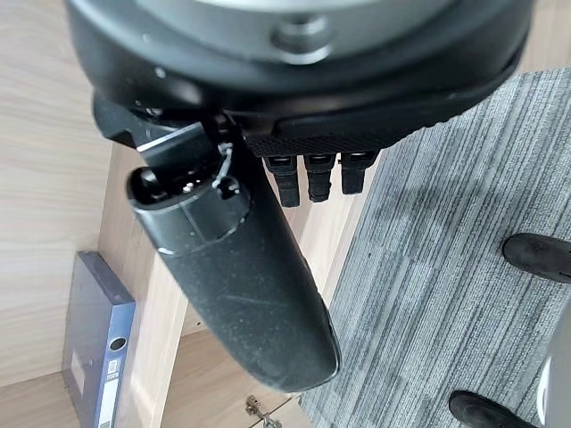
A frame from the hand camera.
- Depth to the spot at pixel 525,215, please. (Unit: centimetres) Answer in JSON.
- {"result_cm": 48.6}
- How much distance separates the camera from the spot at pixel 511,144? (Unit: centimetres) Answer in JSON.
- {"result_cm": 50.2}
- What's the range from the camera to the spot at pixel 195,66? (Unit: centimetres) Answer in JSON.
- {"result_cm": 4.6}
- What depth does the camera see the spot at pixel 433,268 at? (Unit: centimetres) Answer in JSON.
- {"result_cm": 57.5}
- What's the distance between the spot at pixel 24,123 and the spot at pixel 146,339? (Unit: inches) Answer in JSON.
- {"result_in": 14.9}
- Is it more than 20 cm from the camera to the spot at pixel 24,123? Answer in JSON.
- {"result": true}
